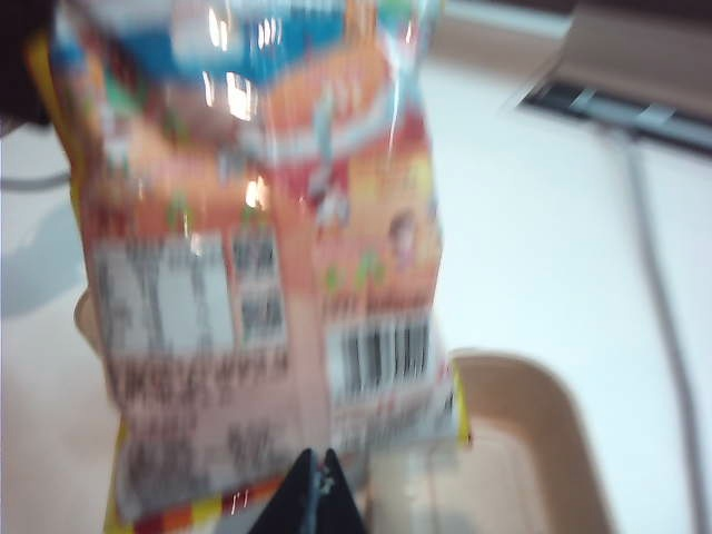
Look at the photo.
How far in front of the end effector tip, along its axis, is the box at (523, 444)? I need it in centimeters. Answer: About 13.2 cm along the axis.
Tell me whether the box at (523, 444) sits left of the fingers. Answer yes or no. Answer: No.
